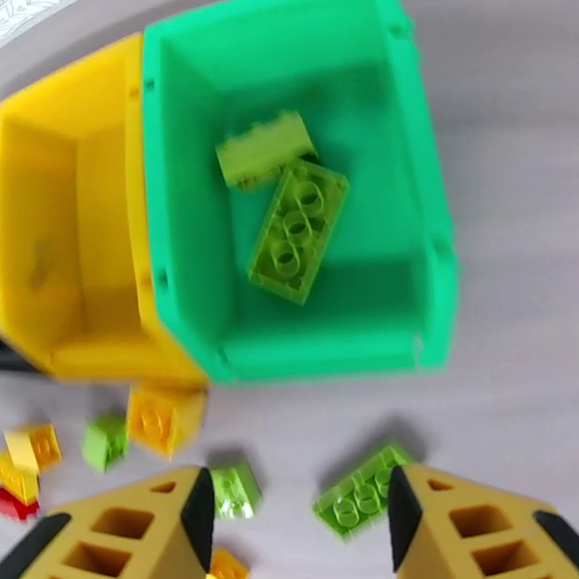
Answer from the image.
**Which one would leave less free room on a small plate if set down on it, the lime green lego seen at column 309, row 197 or the green bin seen at column 323, row 48?**
the green bin

**Excluding the object nearer the right edge of the view, which one remains, the green brick seen at column 105, row 435 or the lime green lego seen at column 309, row 197?**
the green brick

**Of the lime green lego seen at column 309, row 197 and the green brick seen at column 105, row 435, how many sit further right in the photo than the green brick seen at column 105, row 435: one or none?**
one

**Which way should the yellow bin seen at column 71, row 272 slide to get closer to the centre of the photo, right or left?**
right

